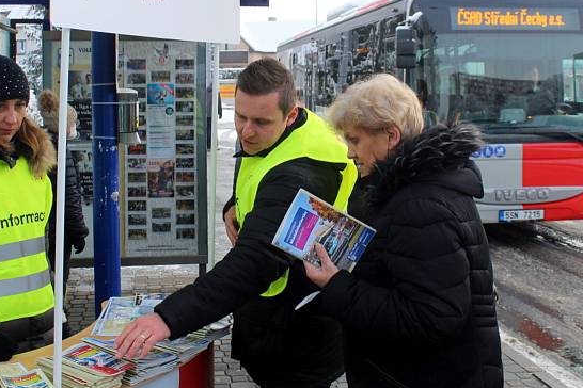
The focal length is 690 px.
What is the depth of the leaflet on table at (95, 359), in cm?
233.4
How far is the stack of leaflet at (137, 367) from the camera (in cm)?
234.6
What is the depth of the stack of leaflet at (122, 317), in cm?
271.3
